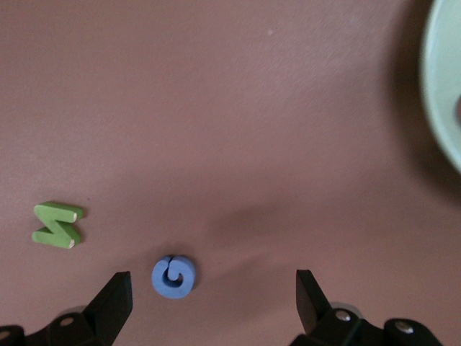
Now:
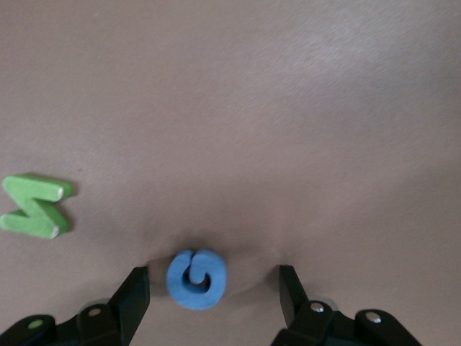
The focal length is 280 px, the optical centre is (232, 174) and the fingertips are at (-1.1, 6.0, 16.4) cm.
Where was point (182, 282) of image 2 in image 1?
[162, 279]
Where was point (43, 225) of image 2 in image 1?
[63, 239]
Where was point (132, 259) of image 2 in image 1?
[128, 262]
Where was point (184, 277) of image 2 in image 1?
[163, 275]
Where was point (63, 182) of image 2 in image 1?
[77, 208]
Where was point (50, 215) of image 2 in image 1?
[67, 231]
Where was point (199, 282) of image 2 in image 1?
[175, 279]
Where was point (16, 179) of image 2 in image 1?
[43, 207]
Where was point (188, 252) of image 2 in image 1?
[167, 258]
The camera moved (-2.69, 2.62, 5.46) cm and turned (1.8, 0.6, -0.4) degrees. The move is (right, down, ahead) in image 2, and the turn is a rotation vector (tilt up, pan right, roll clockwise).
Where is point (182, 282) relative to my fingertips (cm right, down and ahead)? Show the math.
In image 1: (162, 279)
Lens distortion: small
With the camera's turn undone = (162, 279) rotated by (-1.8, -0.6, 0.4) degrees = (157, 289)
Shift in x = 157 - 182 = -25 px
Pixels from centre = 157 - 232 = -75 px
Depth = (focal length · move right - pixels from centre · move ahead) / shift = (280 · (-2.69) - (-75) · 5.46) / (-25) = (-753.2 - (-409.5)) / (-25) = -343.7 / (-25) = 13.7 cm
Right of the camera = (x - centre x) · depth / focal length = (182 - 232) · 13.7 / 280 = -2.4 cm
Down from the camera = (y - centre y) · depth / focal length = (282 - 174) · 13.7 / 280 = 5.3 cm
From the fingertips = (right, down, depth) - fingertips = (-2.4, 5.3, 13.7) - (-1.1, 6.0, 16.4) = (-1.3, -0.7, -2.7) cm
Between the fingers? maybe
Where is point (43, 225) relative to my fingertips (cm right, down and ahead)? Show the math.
In image 1: (63, 239)
Lens distortion: small
With the camera's turn undone = (63, 239) rotated by (-1.8, -0.6, 0.4) degrees = (57, 248)
Shift in y = 248 - 225 = 23 px
Pixels from centre = 248 - 174 = 74 px
Depth = (focal length · move down - pixels from centre · move ahead) / shift = (280 · 2.62 - 74 · 5.46) / 23 = (733.6 - 404.04) / 23 = 329.56 / 23 = 14.3 cm
Right of the camera ≈ -9.8 cm
Down from the camera ≈ 2.7 cm
From the fingertips = (right, down, depth) - fingertips = (-9.8, 2.7, 14.3) - (-1.1, 6.0, 16.4) = (-8.7, -3.3, -2.1) cm
Between the fingers? no
